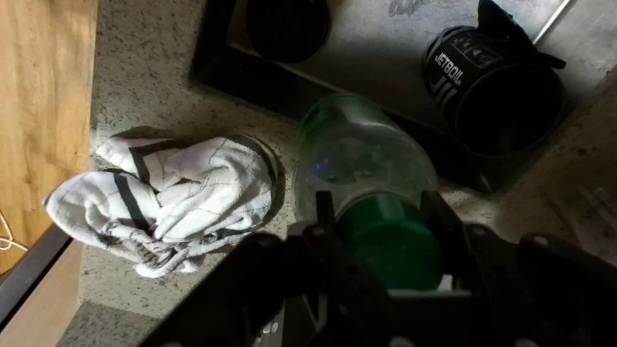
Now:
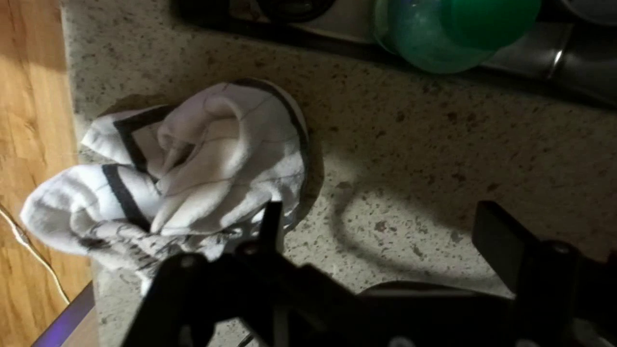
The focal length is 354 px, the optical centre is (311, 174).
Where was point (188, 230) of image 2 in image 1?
[182, 240]
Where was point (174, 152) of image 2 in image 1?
[176, 178]
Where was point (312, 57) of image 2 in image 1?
[291, 129]
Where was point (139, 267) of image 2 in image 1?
[144, 261]
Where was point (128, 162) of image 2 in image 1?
[134, 172]
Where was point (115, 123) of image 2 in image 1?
[131, 148]
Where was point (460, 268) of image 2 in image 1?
hidden
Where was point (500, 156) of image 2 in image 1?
hidden
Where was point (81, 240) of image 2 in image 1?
[98, 235]
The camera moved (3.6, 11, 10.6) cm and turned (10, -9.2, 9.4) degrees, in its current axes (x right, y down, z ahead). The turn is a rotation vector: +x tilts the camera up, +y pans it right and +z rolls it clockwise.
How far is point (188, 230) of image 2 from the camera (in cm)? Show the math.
In image 1: (182, 240)
Lens distortion: small
Corrected for the turn = (182, 240) rotated by (-10, 9.2, -9.4) degrees = (256, 319)
Disparity in y = 319 - 230 = 89 px
Pixels from centre = 319 - 174 = 145 px
Depth = (focal length * move down - pixels from centre * move ahead) / disparity = (354 * 11 - 145 * 10.6) / 89 = (3894 - 1537) / 89 = 2357 / 89 = 26.5 cm
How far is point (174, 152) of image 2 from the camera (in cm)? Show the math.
In image 1: (176, 178)
Lens distortion: small
Corrected for the turn = (176, 178) rotated by (-10, 9.2, -9.4) degrees = (243, 256)
Disparity in y = 256 - 152 = 104 px
Pixels from centre = 256 - 174 = 82 px
Depth = (focal length * move down - pixels from centre * move ahead) / disparity = (354 * 11 - 82 * 10.6) / 104 = (3894 - 869.2) / 104 = 3024.8 / 104 = 29.1 cm
